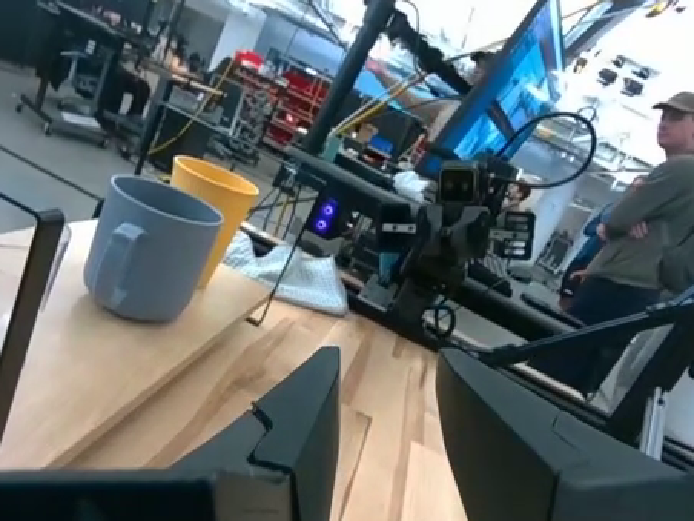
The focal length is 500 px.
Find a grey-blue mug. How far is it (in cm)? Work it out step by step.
Location: (158, 228)
Edges: (96, 235), (201, 270)
Size in pixels = √((201 - 96)² + (270 - 235)²) = 111 px
Physical size ≈ 7.7 cm
Depth = focal length · physical size / size in pixels = 500 · 7.7 / 111 = 34.7 cm
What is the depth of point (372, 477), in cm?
33.9
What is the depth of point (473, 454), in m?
0.084
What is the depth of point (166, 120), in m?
3.531
